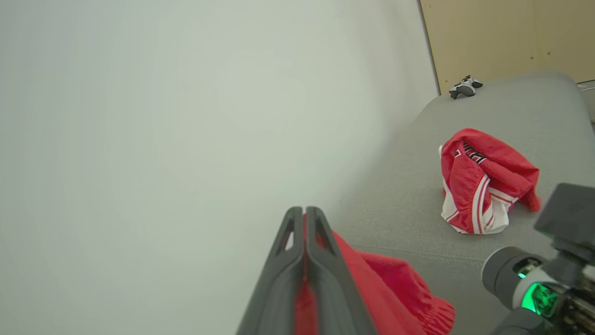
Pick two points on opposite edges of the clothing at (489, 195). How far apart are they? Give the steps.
Physical size ~ 18.7 cm
Edges: (488, 134), (491, 233)
Size in the image = sqrt((491 - 488)**2 + (233 - 134)**2) = 99 px
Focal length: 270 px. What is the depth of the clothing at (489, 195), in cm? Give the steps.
Depth = focal length * physical size / size in the image = 270 * 18.7 / 99 = 51.0 cm
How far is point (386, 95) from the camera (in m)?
1.432
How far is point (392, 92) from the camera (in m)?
1.483
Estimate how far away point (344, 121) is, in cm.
118.6
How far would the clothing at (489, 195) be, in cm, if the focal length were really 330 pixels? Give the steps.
Depth = focal length * physical size / size in the image = 330 * 18.7 / 99 = 62.3 cm
